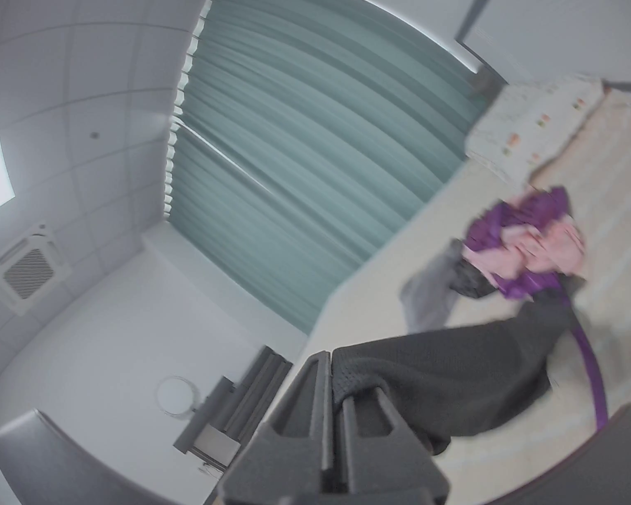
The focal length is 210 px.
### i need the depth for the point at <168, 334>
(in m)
2.43 metres.

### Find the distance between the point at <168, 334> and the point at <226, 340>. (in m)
0.78 metres.

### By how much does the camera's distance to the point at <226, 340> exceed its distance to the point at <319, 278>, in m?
0.40 metres.

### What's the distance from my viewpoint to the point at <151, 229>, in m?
2.77 metres.

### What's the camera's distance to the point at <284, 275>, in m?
2.52 metres.

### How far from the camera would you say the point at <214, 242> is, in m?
2.74 metres.

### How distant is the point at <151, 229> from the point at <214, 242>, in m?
1.14 metres.

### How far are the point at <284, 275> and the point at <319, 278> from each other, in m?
0.45 metres.

